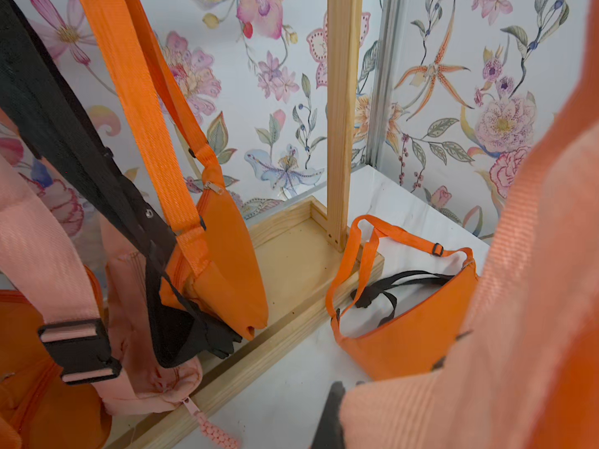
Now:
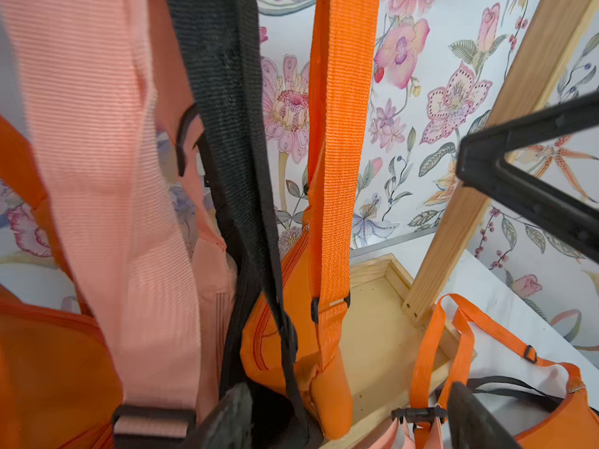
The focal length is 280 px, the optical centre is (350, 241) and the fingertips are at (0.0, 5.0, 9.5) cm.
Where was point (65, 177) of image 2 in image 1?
out of view
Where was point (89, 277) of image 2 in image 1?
out of view
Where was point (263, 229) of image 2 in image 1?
[96, 186]
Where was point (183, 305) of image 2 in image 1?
[58, 246]
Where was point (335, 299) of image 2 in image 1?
[186, 223]
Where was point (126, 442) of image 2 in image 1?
[57, 347]
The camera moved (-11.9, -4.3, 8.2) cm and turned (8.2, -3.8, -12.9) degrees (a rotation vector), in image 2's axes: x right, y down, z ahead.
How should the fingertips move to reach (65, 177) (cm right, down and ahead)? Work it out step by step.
In image 1: out of view, so can't triangulate
Depth ≈ 9.8 cm
Right of the camera ≈ -10.1 cm
Down from the camera ≈ -2.1 cm
Offset = (right, down, depth) - fingertips = (-10.1, -2.1, 9.8) - (0.0, 5.0, 9.5) = (-10.1, -7.1, 0.3) cm
If I closed now, would that point be between the fingertips? no
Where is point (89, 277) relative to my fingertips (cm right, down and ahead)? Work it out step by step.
In image 1: out of view, so can't triangulate
Depth ≈ 12.1 cm
Right of the camera = (x - centre x) · depth / focal length = (89 - 350) · 12.1 / 280 = -11.3 cm
Down from the camera = (y - centre y) · depth / focal length = (277 - 241) · 12.1 / 280 = 1.6 cm
Offset = (right, down, depth) - fingertips = (-11.3, 1.6, 12.1) - (0.0, 5.0, 9.5) = (-11.3, -3.4, 2.6) cm
If I closed now, would that point be between the fingertips? no
